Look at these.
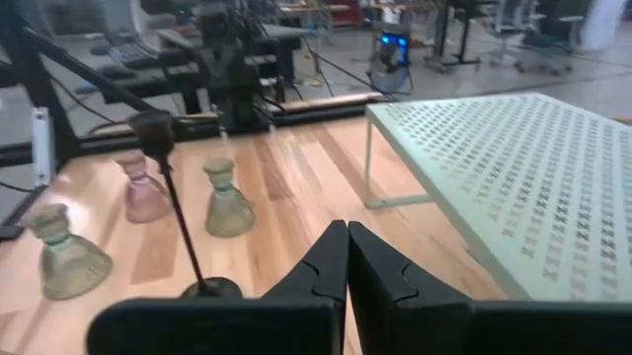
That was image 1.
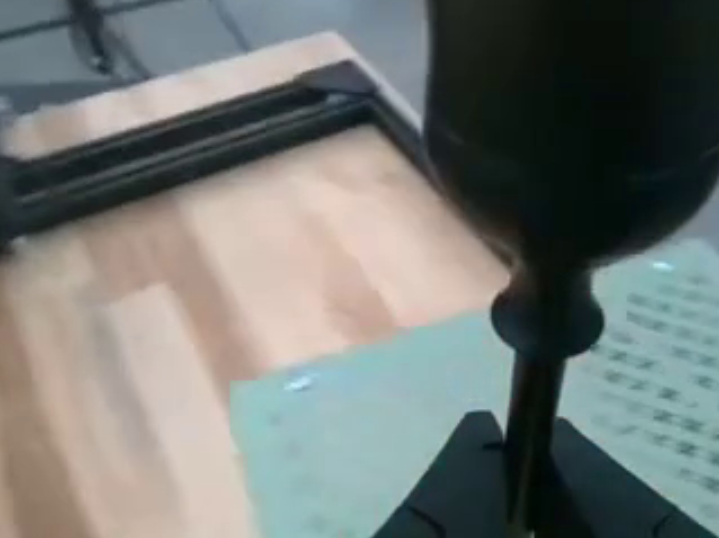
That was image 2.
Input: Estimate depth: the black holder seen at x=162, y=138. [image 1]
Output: 22.4 cm
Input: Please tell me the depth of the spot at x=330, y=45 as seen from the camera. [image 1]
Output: 442.8 cm
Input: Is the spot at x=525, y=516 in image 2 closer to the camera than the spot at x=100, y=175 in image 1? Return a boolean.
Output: true
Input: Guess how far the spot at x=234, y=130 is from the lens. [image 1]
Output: 70.6 cm
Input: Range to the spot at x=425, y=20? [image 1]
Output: 424.1 cm
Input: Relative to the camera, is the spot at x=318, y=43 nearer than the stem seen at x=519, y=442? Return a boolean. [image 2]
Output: false
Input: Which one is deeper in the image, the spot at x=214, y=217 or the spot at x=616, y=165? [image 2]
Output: the spot at x=214, y=217
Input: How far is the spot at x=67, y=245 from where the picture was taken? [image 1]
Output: 34.3 cm
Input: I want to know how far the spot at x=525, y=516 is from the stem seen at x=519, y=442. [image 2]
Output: 0.9 cm
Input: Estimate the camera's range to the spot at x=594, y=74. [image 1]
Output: 382.8 cm
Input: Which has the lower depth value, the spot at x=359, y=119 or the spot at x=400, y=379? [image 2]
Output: the spot at x=400, y=379
